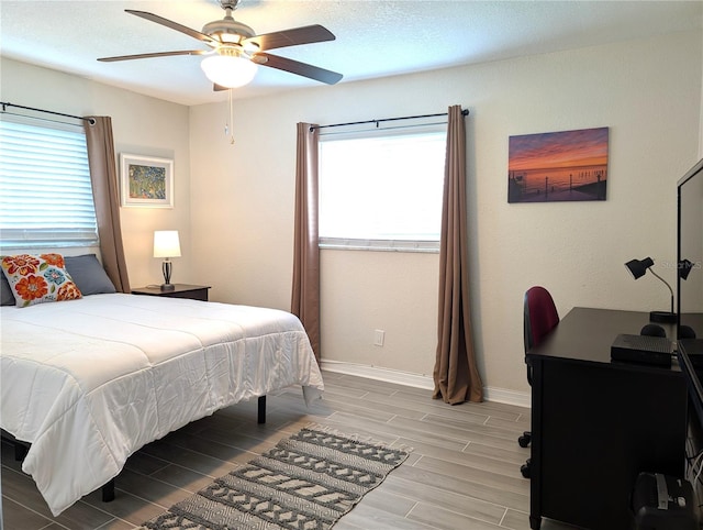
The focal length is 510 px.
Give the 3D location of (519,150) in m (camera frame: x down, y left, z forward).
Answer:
(-0.81, -1.19, 3.65)

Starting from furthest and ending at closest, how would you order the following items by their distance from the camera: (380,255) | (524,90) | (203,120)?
(203,120), (380,255), (524,90)

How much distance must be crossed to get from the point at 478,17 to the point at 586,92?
1027mm

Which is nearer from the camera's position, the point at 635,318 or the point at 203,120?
the point at 635,318

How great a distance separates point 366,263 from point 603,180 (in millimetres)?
1898

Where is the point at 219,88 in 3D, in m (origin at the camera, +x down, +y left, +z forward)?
(-1.07, 0.81, 3.13)

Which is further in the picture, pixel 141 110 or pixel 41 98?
pixel 141 110

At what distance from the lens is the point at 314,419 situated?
343 centimetres

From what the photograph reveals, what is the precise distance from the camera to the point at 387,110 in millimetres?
4180

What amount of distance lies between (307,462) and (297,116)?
9.92ft

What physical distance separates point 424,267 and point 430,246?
172 millimetres

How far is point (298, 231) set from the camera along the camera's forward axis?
4504 millimetres

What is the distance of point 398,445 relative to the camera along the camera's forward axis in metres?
3.05

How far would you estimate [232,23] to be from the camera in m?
2.37

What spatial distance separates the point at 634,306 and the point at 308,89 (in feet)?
10.2

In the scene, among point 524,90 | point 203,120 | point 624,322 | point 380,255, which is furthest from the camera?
point 203,120

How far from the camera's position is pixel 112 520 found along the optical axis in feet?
7.41

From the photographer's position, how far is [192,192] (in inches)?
209

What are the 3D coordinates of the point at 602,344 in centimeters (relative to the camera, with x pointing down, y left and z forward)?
(36, -114, 234)

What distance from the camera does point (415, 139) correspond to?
410cm

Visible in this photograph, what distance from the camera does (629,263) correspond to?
295 cm

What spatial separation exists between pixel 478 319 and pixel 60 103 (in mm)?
3727

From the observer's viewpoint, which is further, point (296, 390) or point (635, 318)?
point (296, 390)
